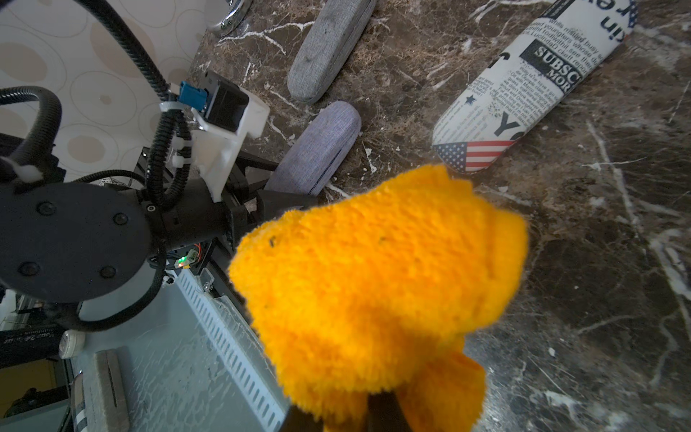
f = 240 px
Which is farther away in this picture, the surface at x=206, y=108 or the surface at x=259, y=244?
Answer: the surface at x=206, y=108
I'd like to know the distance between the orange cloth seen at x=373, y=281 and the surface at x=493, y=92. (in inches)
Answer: about 8.3 inches
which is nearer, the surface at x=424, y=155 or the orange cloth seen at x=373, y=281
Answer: the orange cloth seen at x=373, y=281
